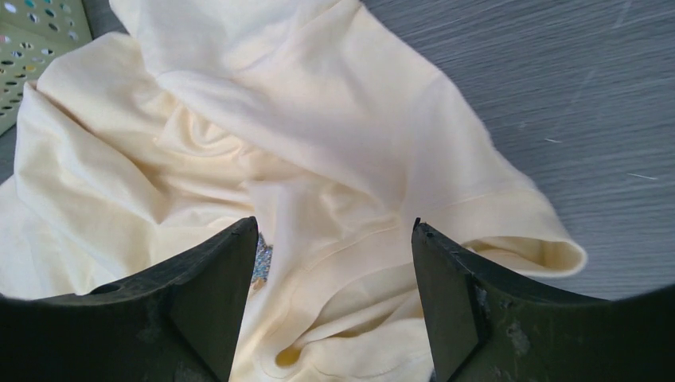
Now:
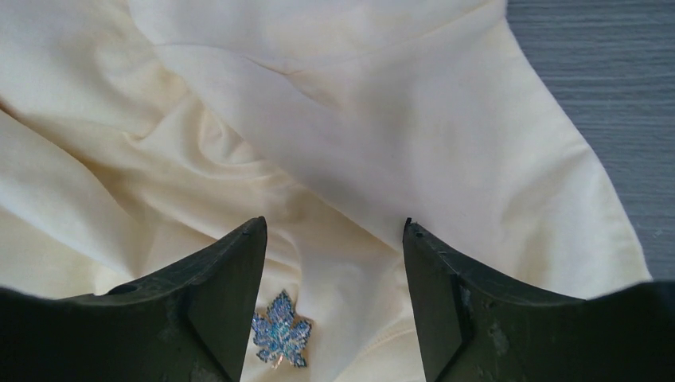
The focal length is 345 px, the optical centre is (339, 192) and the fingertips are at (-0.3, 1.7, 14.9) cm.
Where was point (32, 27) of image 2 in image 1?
[99, 84]
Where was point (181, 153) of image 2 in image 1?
[180, 142]
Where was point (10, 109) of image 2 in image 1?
[90, 129]
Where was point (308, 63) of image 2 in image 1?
[243, 69]
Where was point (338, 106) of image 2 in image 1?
[269, 91]
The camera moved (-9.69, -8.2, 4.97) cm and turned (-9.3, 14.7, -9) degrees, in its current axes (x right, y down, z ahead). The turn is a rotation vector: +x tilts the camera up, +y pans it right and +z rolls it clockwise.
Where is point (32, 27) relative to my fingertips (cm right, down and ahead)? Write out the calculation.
In image 1: (99, 84)
Lens distortion: small
Corrected for the turn = (99, 84) rotated by (9.3, -14.7, 9) degrees = (-64, -82)
Disparity in y = -82 - 27 = -109 px
Pixels from centre = -82 - 192 = -274 px
Depth = (focal length * move down - pixels from centre * move ahead) / disparity = (345 * (-8.2) - (-274) * 4.97) / (-109) = (-2829 - (-1361.78)) / (-109) = -1467.22 / (-109) = 13.5 cm
Right of the camera = (x - centre x) * depth / focal length = (32 - 339) * 13.5 / 345 = -12.0 cm
Down from the camera = (y - centre y) * depth / focal length = (27 - 192) * 13.5 / 345 = -6.5 cm
From the fingertips = (right, down, depth) - fingertips = (-12.0, -6.5, 13.5) - (-0.3, 1.7, 14.9) = (-11.7, -8.2, -1.4) cm
Between the fingers? no
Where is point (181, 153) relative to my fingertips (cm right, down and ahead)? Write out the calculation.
In image 1: (180, 142)
Lens distortion: small
Corrected for the turn = (180, 142) rotated by (9.3, -14.7, 9) degrees = (61, 30)
Disparity in y = 30 - 153 = -123 px
Pixels from centre = 30 - 192 = -162 px
Depth = (focal length * move down - pixels from centre * move ahead) / disparity = (345 * (-8.2) - (-162) * 4.97) / (-123) = (-2829 - (-805.14)) / (-123) = -2023.86 / (-123) = 16.5 cm
Right of the camera = (x - centre x) * depth / focal length = (181 - 339) * 16.5 / 345 = -7.6 cm
Down from the camera = (y - centre y) * depth / focal length = (153 - 192) * 16.5 / 345 = -1.9 cm
From the fingertips = (right, down, depth) - fingertips = (-7.6, -1.9, 16.5) - (-0.3, 1.7, 14.9) = (-7.3, -3.6, 1.6) cm
Between the fingers? no
